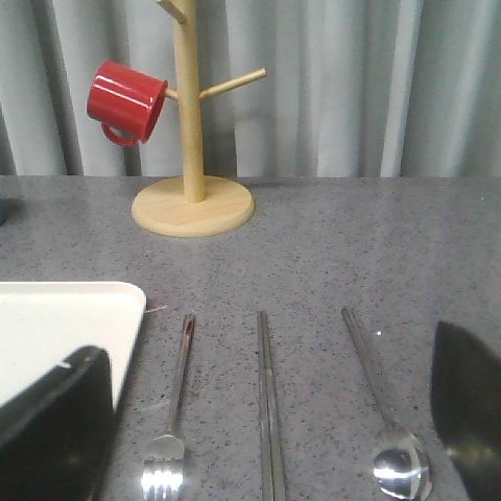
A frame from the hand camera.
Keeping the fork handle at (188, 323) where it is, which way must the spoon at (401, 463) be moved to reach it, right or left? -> Left.
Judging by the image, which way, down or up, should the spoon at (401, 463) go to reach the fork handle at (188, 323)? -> Up.
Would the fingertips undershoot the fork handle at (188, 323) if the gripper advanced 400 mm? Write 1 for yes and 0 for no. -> 0
